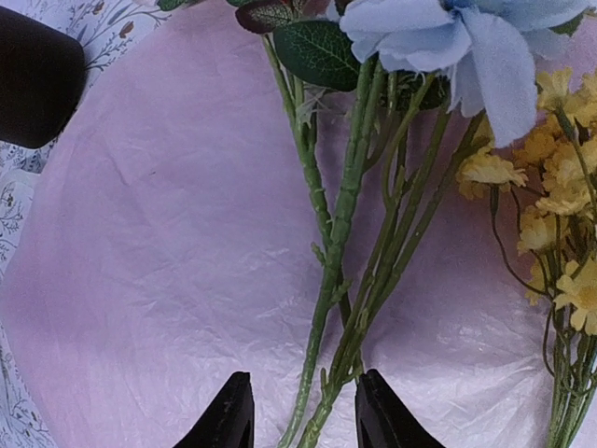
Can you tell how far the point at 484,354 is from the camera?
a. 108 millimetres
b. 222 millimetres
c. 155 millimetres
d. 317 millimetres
a. 108 millimetres
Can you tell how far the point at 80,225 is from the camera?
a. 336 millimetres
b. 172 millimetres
b. 172 millimetres
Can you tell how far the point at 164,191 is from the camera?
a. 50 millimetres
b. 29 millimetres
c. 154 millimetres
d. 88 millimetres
c. 154 millimetres
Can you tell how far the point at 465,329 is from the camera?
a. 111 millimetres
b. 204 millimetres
a. 111 millimetres
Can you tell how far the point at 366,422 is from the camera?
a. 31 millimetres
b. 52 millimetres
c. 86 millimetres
c. 86 millimetres
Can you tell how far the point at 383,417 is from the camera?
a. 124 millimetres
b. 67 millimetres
b. 67 millimetres
